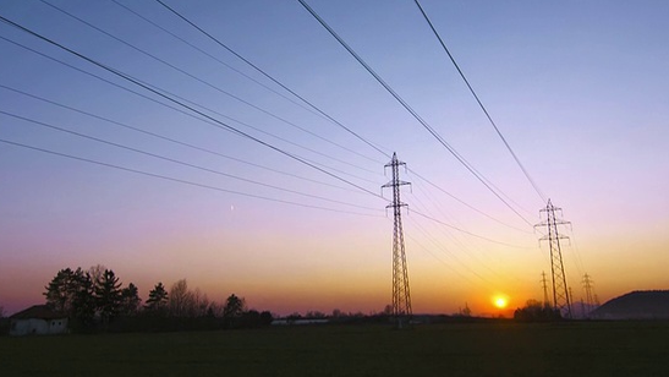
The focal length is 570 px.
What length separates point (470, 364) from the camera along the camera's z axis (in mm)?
30901

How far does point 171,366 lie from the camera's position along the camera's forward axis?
3352 cm

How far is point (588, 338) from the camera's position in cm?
5290

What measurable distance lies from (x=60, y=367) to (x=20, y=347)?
29.2m

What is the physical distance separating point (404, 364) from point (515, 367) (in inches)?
241

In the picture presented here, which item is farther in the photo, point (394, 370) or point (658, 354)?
point (658, 354)

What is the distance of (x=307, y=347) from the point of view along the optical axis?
167 ft

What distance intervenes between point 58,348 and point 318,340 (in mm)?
25841

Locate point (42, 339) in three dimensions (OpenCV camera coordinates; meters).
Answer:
(-40.18, 20.76, 79.44)

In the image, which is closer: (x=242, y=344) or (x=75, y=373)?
(x=75, y=373)

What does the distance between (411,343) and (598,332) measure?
90.3 ft

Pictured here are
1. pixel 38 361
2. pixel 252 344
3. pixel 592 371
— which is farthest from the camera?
pixel 252 344

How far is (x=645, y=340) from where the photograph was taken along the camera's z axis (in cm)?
4819

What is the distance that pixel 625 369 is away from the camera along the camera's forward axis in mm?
26747

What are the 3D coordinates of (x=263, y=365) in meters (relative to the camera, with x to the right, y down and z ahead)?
(-4.09, 10.19, 33.35)

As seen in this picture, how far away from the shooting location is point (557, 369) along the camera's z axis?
2697cm

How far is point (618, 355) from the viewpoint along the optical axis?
3407 centimetres

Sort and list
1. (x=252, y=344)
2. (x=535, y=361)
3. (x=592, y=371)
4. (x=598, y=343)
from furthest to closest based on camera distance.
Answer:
(x=252, y=344), (x=598, y=343), (x=535, y=361), (x=592, y=371)

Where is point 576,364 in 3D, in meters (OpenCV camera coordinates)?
(12.25, 8.88, 29.24)

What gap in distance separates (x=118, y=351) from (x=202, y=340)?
20.6 meters

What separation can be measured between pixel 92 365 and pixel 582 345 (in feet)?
111

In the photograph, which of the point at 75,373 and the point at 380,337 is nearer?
the point at 75,373

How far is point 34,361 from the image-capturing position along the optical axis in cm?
3783
